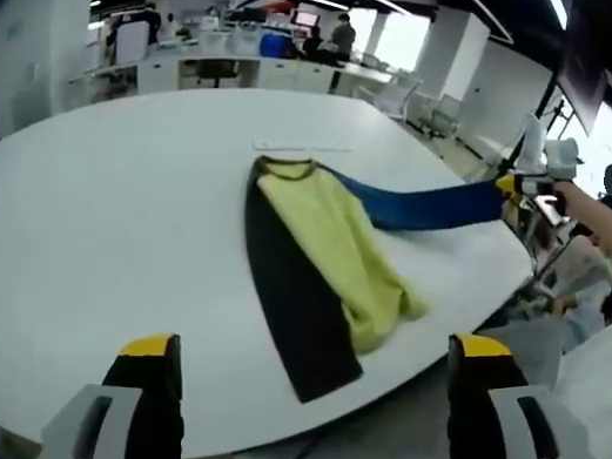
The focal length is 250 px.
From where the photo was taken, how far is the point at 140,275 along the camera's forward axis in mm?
294

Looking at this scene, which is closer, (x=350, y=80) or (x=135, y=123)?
(x=135, y=123)

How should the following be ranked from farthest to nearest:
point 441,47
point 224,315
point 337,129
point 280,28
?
point 280,28 > point 441,47 > point 337,129 > point 224,315

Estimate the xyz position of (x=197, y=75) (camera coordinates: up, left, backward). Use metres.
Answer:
(1.988, 1.409, -2.558)

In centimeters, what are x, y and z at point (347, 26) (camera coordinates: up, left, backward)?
(383.0, -73.7, -349.1)

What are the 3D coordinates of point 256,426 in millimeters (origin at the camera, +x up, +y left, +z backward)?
(-211, 55, -201)

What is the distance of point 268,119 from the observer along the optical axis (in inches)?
29.83

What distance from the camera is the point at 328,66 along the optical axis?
2.220 meters

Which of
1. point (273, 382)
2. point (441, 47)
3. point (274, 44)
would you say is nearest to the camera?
point (273, 382)

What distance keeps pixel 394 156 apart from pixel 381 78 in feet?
9.299

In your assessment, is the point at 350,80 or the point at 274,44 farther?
the point at 350,80

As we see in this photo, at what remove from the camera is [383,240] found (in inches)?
17.93

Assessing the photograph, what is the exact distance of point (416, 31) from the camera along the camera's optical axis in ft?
14.189

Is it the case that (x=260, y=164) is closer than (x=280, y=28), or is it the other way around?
(x=260, y=164)

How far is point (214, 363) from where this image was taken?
0.798ft

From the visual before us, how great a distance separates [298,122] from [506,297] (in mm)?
790

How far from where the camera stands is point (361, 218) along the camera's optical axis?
0.432m

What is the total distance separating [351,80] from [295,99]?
326.1 cm

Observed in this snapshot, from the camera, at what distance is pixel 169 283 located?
300mm

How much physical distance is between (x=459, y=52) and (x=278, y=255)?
462.5 centimetres

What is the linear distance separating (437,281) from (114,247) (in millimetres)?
560

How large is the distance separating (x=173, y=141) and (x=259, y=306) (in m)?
0.501

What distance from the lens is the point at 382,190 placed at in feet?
1.813
